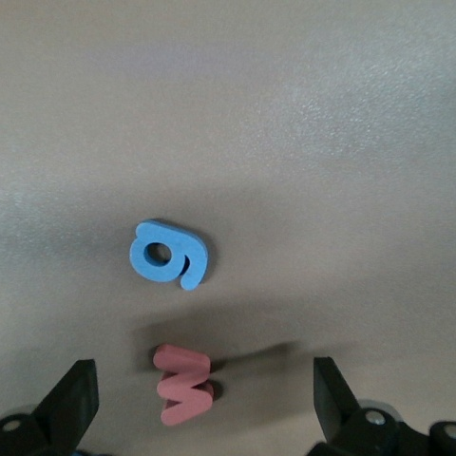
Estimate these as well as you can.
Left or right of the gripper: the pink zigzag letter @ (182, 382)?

Left for the pink zigzag letter @ (182, 382).

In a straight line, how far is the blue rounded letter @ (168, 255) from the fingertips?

Something like 0.051 meters.

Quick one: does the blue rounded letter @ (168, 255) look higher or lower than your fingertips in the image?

In the image, the blue rounded letter @ (168, 255) appears higher than the fingertips.

